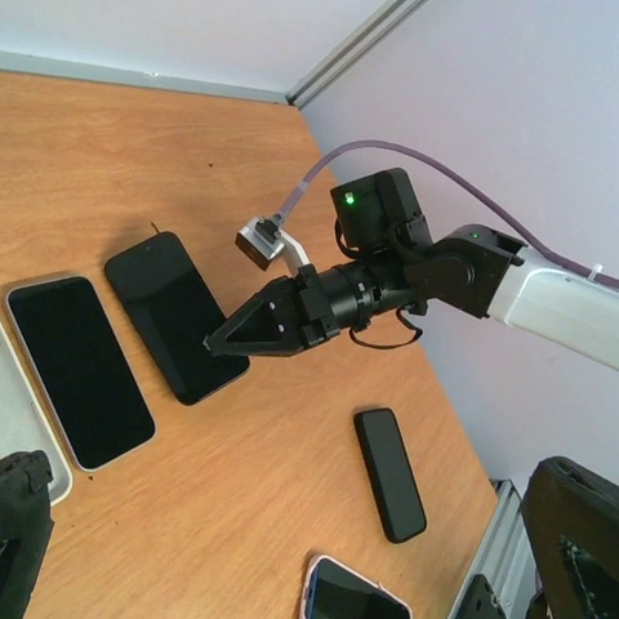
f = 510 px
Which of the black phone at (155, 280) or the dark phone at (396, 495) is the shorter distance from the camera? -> black phone
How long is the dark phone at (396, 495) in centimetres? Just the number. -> 14.8
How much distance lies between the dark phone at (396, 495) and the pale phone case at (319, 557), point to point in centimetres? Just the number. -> 14.9
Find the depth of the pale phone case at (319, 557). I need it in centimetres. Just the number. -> 46.9
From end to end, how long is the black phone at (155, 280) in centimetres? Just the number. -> 14.8
